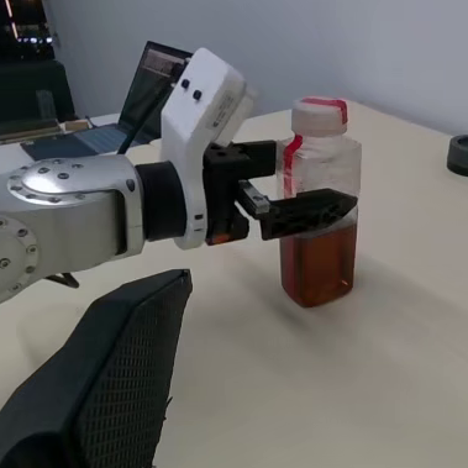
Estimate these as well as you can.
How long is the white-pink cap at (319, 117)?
Approximately 3.6cm.
